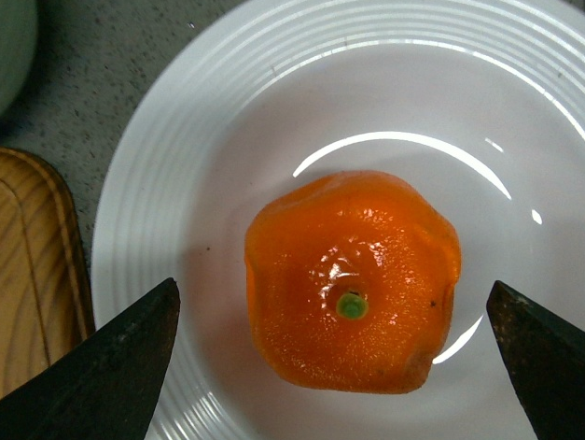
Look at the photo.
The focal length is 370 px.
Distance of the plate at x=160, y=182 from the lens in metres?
0.137
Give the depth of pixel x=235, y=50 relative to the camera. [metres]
0.141
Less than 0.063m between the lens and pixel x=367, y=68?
nope
